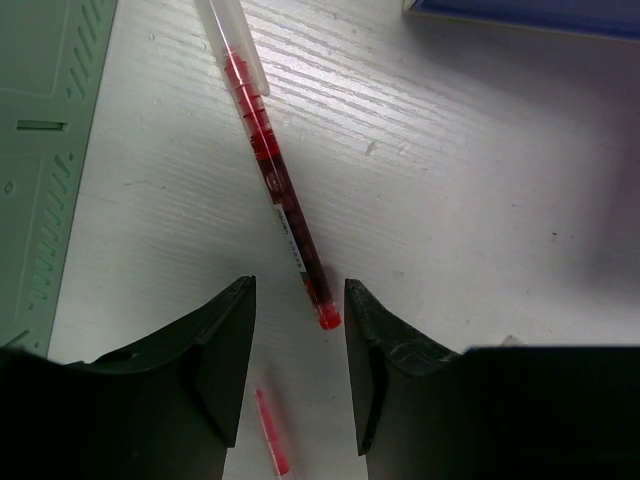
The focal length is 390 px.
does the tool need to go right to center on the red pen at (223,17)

No

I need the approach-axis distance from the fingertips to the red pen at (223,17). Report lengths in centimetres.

6.9 centimetres

